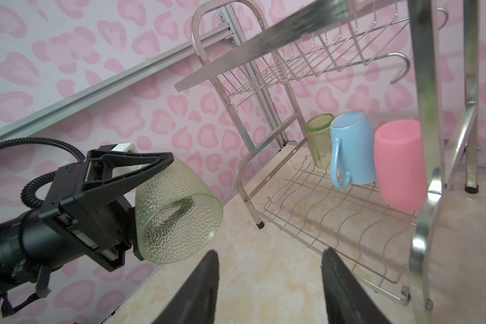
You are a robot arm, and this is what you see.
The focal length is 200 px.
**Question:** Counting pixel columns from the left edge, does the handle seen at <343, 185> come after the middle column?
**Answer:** yes

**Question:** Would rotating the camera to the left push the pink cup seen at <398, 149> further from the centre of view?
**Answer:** yes

